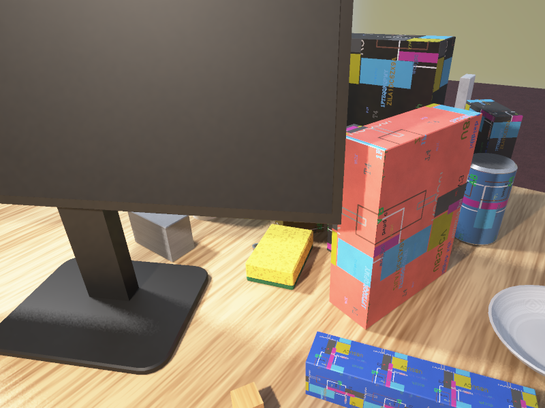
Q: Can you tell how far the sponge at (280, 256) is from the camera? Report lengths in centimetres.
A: 50.9 centimeters.
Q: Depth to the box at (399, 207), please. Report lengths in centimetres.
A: 37.8 centimeters.
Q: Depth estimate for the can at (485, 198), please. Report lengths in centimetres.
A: 52.2 centimeters.
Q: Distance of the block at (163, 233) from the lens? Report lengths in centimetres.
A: 53.7 centimeters.
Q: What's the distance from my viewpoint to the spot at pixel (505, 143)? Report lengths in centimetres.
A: 55.8 centimeters.
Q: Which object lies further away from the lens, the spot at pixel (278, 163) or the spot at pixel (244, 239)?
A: The spot at pixel (244, 239).
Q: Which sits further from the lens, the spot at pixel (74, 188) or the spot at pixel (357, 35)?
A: The spot at pixel (357, 35).
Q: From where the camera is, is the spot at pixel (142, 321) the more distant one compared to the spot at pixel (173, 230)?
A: No.
